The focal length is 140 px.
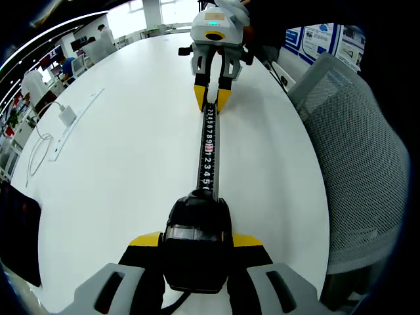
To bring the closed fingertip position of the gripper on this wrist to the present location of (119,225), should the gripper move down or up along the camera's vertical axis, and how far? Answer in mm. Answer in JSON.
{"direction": "down", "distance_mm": 19}

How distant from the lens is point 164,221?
156 millimetres

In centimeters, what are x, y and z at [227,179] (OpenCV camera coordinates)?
(3.4, 1.7, 18.2)

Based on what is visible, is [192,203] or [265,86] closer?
[192,203]

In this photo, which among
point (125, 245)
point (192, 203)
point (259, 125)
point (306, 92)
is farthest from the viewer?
point (306, 92)

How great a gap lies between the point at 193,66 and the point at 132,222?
0.849 feet

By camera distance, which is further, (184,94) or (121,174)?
(184,94)

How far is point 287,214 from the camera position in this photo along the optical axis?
0.511ft

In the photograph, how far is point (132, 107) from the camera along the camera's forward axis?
0.26 metres

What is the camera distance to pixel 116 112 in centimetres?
26.0

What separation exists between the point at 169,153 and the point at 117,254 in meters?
0.16

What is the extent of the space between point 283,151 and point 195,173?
0.15m

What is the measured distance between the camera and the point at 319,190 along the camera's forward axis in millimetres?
168

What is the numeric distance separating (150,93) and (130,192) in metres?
0.24

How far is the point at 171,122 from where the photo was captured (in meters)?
0.23

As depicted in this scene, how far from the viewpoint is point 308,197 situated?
0.541 ft

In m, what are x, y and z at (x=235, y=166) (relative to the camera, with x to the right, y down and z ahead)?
(0.047, -0.001, 0.191)

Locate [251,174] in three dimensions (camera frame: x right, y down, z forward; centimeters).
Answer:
(6.9, 1.0, 18.5)

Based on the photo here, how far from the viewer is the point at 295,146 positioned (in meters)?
0.21

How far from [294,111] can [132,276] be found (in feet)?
1.26

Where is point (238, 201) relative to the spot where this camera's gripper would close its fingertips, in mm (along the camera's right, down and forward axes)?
(43, -15, 52)

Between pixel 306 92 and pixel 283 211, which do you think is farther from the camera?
pixel 306 92

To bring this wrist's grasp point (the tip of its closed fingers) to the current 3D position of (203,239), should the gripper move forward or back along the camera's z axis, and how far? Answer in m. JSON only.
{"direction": "back", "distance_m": 0.039}

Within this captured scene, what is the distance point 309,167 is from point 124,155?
0.31 m

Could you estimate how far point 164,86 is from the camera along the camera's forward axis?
301 mm

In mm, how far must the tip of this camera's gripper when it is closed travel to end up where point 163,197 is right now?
78

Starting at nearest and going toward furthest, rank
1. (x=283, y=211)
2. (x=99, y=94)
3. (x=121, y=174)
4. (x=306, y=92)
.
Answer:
(x=283, y=211) < (x=121, y=174) < (x=306, y=92) < (x=99, y=94)
